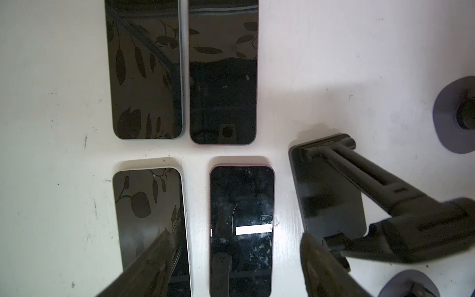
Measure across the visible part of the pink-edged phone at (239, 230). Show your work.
Real size ~ 7.0 cm
Opposite edges: (209, 230), (272, 230)
Apparent size = 272 - 209 = 63 px
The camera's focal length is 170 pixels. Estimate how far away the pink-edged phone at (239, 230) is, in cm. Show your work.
Depth = focal length * real size / apparent size = 170 * 7.0 / 63 = 18.9 cm
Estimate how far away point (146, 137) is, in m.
0.173
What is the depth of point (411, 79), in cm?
19.2
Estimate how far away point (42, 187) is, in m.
0.174
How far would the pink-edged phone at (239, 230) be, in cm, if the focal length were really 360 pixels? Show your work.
Depth = focal length * real size / apparent size = 360 * 7.0 / 63 = 40.0 cm
